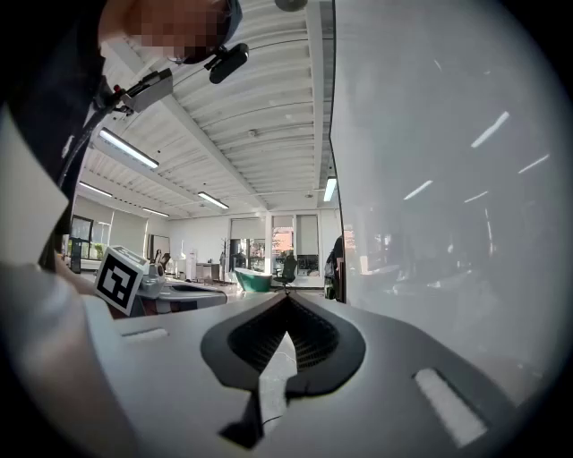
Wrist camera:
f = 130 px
Taking depth into account, the point at (212, 258) and the point at (173, 240) are 206 cm apart.
The point at (173, 240) is at a depth of 441 cm.
The depth at the point at (303, 239) is 382 cm.
